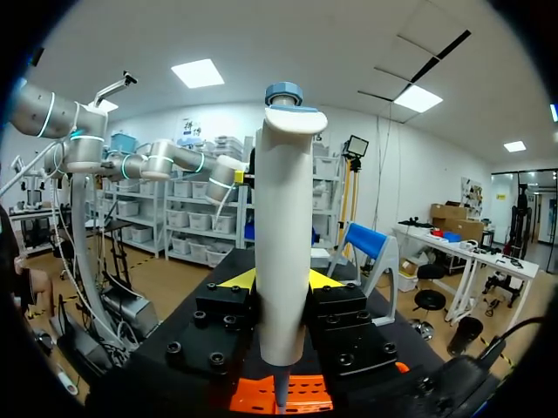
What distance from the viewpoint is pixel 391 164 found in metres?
2.68

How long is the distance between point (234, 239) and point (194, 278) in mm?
775

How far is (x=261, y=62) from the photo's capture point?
1667mm

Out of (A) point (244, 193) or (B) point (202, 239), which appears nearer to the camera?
(A) point (244, 193)

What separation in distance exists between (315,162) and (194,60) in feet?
6.56

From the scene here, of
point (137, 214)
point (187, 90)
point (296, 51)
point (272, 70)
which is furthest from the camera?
point (137, 214)

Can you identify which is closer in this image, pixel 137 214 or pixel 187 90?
pixel 187 90

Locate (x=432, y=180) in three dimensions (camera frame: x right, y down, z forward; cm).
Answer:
(290.9, -44.7, 267.0)

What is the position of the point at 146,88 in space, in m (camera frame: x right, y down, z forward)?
(-2.153, -1.817, 1.846)

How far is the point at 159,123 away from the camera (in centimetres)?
271.4

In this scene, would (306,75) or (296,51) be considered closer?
(296,51)

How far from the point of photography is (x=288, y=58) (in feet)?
5.19

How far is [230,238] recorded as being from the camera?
224.2cm

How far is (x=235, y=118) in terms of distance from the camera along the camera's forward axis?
2705 mm

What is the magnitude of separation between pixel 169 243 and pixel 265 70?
2.80 m

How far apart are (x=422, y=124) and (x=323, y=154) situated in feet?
6.98

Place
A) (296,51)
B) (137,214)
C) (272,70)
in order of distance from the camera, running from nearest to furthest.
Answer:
(296,51) → (272,70) → (137,214)

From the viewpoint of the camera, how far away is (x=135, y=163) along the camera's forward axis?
0.62 m

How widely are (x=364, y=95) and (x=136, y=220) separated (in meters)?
4.00

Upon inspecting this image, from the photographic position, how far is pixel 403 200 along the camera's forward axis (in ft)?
8.85

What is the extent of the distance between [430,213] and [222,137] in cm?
379.7

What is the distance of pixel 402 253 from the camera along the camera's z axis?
8.682ft

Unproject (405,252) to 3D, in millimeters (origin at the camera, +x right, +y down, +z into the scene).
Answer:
(2174, 857, 2644)
